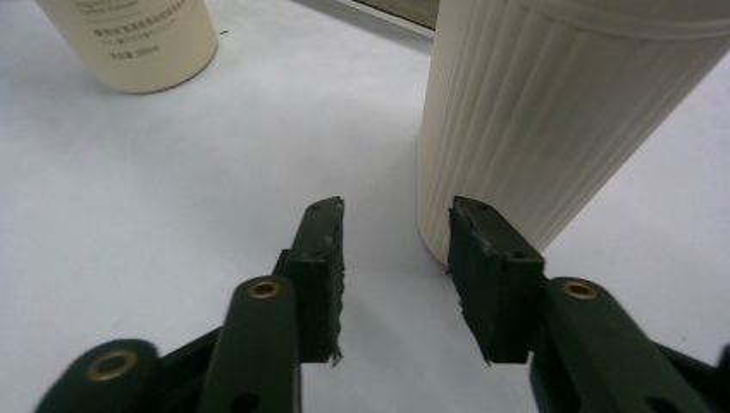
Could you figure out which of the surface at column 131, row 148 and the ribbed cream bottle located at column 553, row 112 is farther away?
the surface at column 131, row 148
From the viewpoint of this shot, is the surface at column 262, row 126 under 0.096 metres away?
no
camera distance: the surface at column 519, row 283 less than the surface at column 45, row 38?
yes
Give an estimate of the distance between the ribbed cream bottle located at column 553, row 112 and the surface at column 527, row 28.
0.021 metres
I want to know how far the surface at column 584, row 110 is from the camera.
0.083 metres
